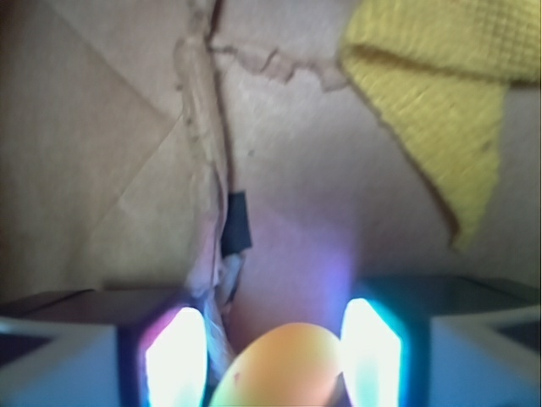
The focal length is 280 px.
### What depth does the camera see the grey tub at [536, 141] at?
not found

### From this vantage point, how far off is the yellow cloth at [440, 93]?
6.4 centimeters

